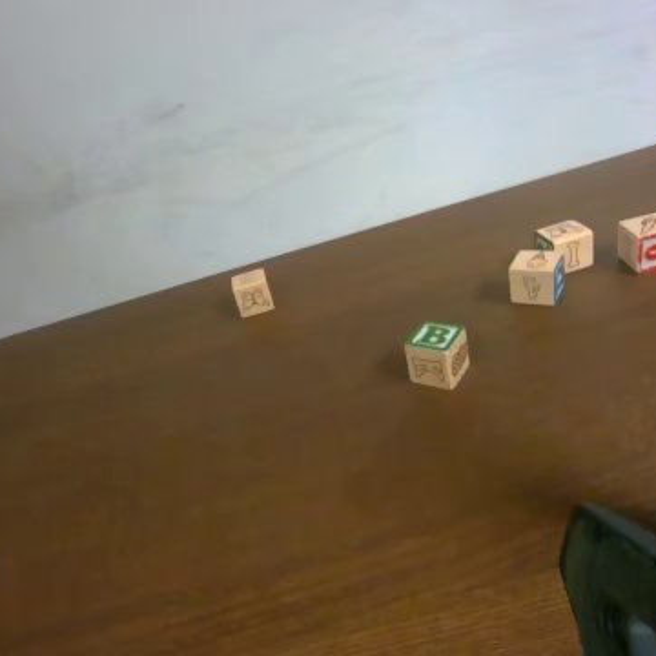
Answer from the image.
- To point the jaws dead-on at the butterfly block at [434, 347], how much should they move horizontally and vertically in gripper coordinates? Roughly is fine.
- right: 10 cm and down: 10 cm
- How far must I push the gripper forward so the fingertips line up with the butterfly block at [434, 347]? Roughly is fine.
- 26 cm
